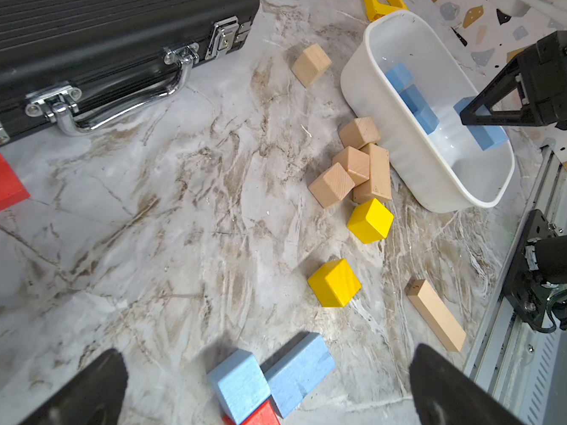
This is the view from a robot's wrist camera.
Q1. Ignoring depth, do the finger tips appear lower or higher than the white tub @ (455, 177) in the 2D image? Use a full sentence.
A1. The finger tips are lower in the 2D image.

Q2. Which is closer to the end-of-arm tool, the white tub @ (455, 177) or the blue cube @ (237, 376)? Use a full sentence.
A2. Relative to the fingertips, the closer of the white tub @ (455, 177) and the blue cube @ (237, 376) is the blue cube.

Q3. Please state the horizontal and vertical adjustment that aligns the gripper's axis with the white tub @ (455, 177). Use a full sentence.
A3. The sideways and vertical offset from the gripper's axis to the white tub @ (455, 177) is 7.9 inches right and 1.2 inches down.

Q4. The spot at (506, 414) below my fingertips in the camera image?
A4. Yes.

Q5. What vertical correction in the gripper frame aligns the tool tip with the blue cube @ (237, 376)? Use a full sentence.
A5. The up/down move of the end effector in its own frame that lines it up with the blue cube @ (237, 376) is 4.0 inches down.

